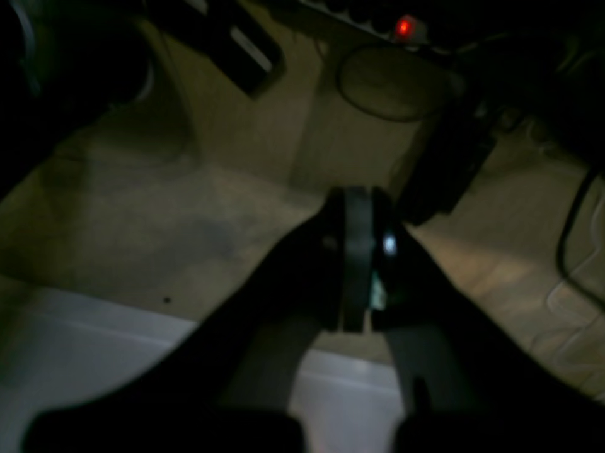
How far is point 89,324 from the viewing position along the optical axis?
1304 mm

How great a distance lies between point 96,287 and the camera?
4.334ft

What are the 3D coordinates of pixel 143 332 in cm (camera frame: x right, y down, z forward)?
(-56.8, 38.6, 132.5)

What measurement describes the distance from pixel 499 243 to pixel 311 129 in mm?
637

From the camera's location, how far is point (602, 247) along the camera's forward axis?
878 mm

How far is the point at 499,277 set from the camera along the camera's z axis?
3.332ft

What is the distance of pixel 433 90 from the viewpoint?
75.9 cm

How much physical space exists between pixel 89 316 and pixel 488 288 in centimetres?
138.5

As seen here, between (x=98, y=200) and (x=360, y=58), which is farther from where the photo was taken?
(x=98, y=200)

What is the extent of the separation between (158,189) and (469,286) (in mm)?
995

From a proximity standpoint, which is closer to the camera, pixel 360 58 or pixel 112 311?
pixel 360 58

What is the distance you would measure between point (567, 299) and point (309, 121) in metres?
0.992

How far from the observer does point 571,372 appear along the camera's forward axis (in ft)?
3.894

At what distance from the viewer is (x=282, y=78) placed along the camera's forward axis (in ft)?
2.646

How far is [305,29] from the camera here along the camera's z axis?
742 mm

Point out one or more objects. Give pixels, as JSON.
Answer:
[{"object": "red light", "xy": [405, 27]}]

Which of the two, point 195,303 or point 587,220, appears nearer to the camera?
point 587,220

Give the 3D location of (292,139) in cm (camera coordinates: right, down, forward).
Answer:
(-2.3, -22.0, 88.6)
